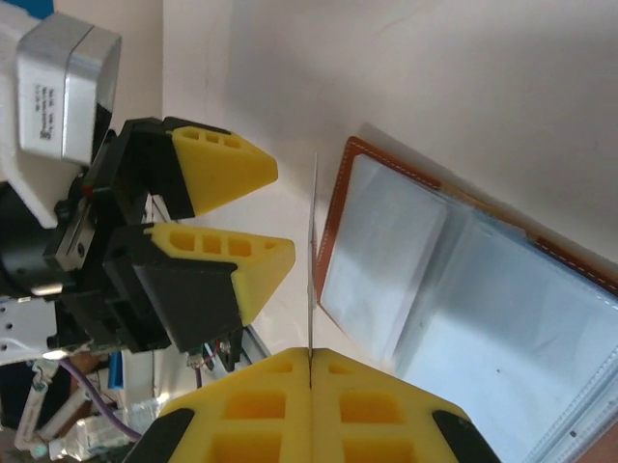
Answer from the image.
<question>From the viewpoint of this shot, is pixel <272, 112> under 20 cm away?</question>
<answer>Nope</answer>
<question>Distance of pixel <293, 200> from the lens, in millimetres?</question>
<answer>Approximately 269 mm</answer>
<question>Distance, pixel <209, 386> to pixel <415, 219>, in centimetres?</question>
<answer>Approximately 12.1 cm</answer>
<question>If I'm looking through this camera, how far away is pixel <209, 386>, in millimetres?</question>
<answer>Approximately 71 mm</answer>
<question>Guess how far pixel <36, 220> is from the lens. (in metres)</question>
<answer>Approximately 0.164 m</answer>
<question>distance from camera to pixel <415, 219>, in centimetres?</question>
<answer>Approximately 16.7 cm</answer>
